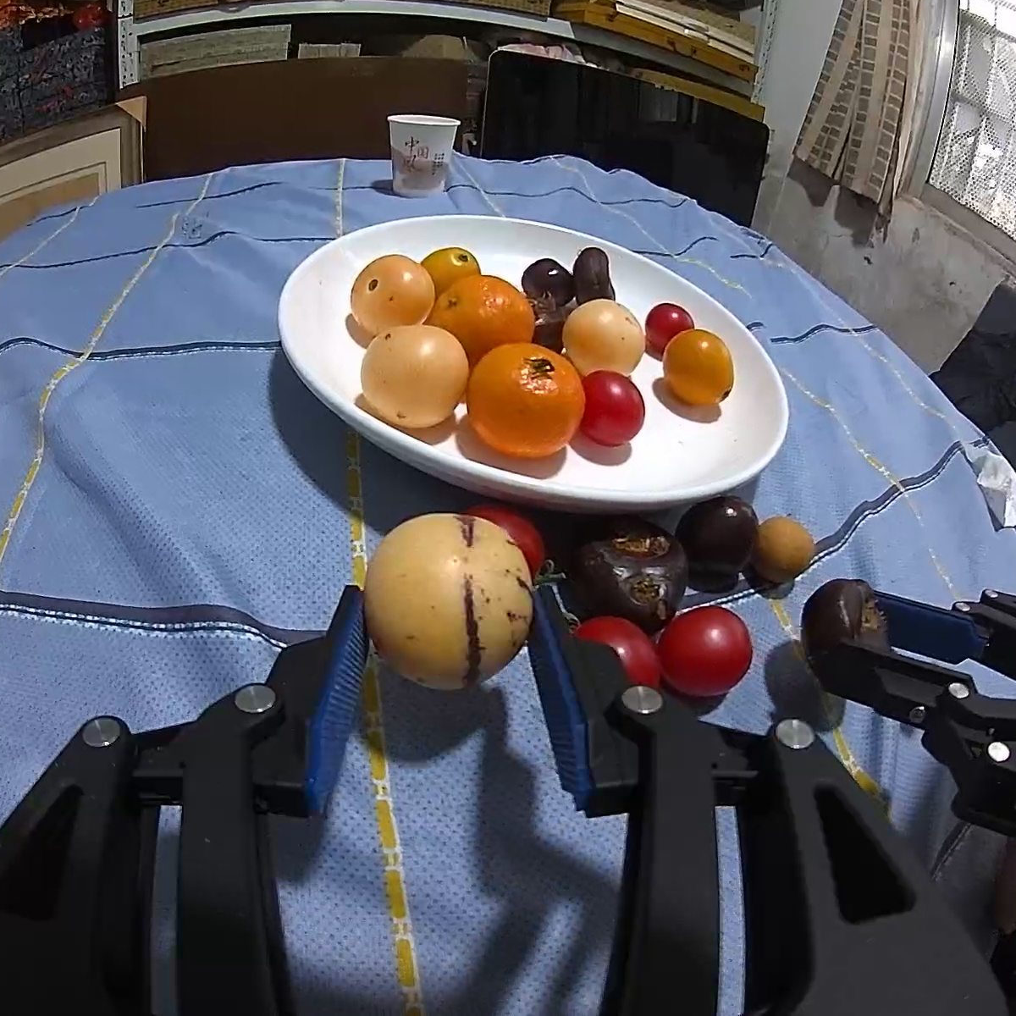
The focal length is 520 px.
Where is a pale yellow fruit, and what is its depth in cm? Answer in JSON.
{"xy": [448, 599], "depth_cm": 10.1}
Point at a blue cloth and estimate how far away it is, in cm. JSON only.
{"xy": [158, 526], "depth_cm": 16.3}
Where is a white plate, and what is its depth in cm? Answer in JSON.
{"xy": [700, 458], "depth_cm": 21.5}
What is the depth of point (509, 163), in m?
0.628
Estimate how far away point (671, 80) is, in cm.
111.0
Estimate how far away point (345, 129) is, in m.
1.086
